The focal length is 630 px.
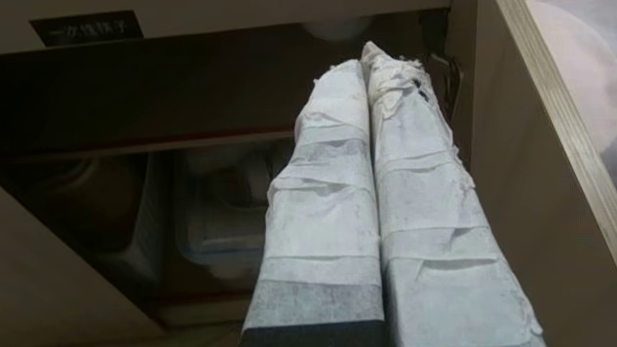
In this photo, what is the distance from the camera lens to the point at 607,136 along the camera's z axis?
26.99 inches

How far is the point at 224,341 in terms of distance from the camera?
109.7 centimetres

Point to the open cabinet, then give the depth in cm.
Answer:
[98, 119], 74.0 cm

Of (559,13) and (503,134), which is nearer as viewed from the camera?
(503,134)

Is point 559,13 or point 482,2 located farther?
point 559,13

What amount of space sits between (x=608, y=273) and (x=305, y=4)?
227 millimetres

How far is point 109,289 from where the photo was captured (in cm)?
81.6

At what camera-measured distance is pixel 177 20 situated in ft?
1.27

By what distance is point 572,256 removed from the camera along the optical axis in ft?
1.00

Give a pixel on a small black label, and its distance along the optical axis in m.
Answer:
[88,28], 0.386 m

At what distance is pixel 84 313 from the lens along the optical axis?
0.91 meters

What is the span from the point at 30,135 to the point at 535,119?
0.61 m

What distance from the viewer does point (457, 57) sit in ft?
1.31

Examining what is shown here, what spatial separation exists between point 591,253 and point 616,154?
45.5 cm

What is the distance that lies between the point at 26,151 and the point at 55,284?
170 millimetres

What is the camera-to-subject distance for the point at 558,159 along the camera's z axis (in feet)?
0.97

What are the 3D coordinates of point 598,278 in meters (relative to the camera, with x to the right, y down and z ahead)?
(0.131, 0.047, 0.283)

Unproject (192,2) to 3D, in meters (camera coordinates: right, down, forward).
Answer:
(-0.070, -0.104, 0.374)
